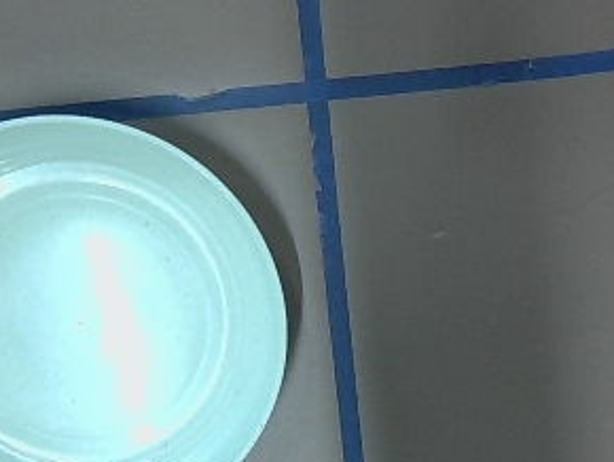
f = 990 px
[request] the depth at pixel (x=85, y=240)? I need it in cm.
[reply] 46.9 cm
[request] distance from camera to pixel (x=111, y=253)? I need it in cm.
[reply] 47.0 cm
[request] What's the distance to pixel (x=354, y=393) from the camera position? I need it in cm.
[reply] 48.5 cm
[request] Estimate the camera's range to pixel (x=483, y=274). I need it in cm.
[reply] 47.3 cm
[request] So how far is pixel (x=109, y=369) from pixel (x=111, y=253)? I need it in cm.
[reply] 5.7 cm
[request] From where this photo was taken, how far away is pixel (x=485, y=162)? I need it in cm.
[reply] 46.4 cm
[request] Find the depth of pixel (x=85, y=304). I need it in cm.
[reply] 47.5 cm
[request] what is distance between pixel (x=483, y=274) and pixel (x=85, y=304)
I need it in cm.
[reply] 18.9 cm
